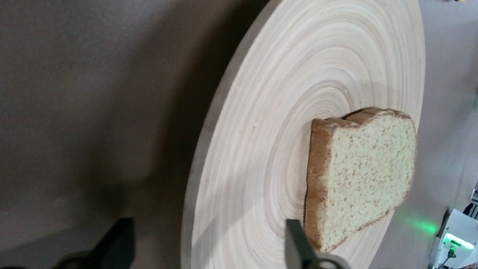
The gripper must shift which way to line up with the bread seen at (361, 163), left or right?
right
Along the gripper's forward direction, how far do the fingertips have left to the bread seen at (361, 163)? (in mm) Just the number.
104
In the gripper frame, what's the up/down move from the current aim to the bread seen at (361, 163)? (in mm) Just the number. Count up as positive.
+20
